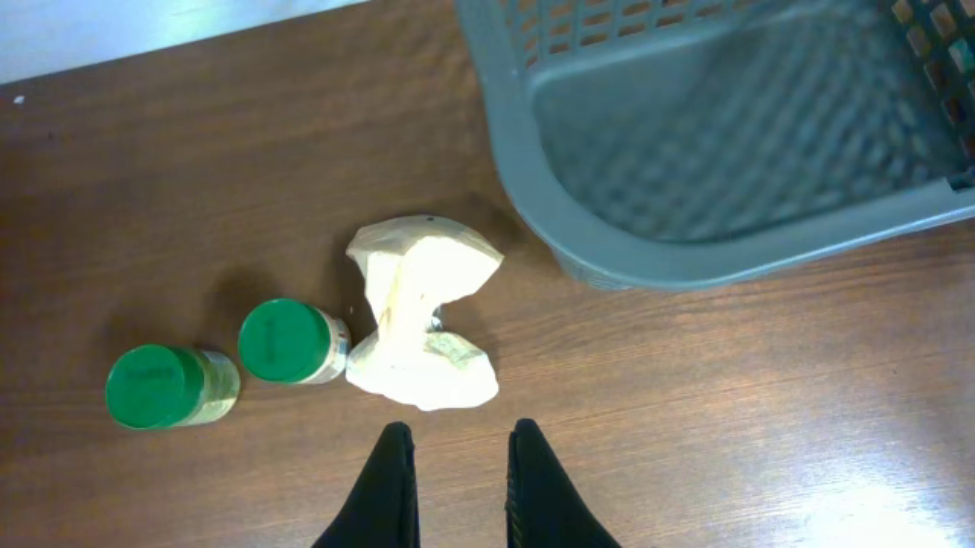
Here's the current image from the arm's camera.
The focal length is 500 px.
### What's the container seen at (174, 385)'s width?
about 6.2cm

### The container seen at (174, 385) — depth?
about 38.3cm

